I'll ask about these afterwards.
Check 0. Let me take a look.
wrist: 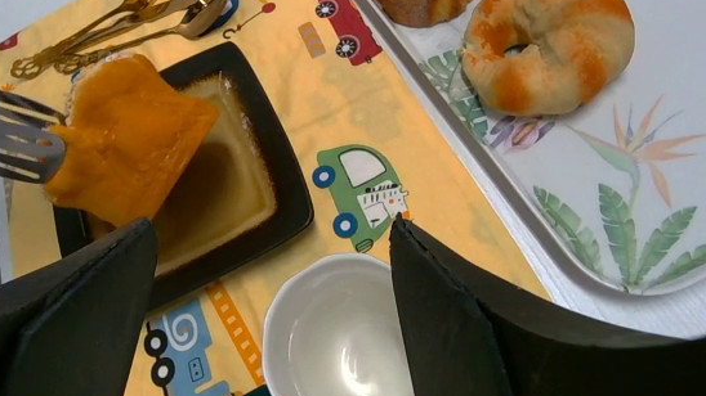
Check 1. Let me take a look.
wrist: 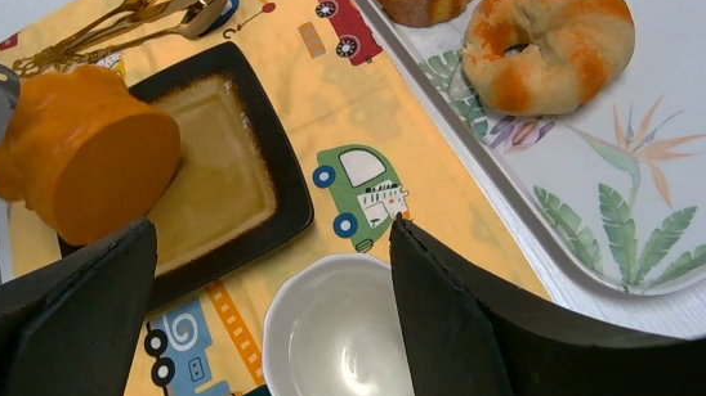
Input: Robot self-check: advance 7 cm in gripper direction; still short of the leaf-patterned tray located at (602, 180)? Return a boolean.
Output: true
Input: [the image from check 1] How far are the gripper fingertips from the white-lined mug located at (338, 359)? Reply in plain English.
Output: The straight-line distance between the gripper tips and the white-lined mug located at (338, 359) is 12.7 cm.
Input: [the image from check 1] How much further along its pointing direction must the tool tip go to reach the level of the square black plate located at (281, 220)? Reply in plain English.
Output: The forward distance from the fingertips along the tool axis to the square black plate located at (281, 220) is 12.1 cm.
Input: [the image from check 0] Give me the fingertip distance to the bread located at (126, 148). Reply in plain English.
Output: The bread located at (126, 148) is located 18.7 cm from the end effector's fingertips.
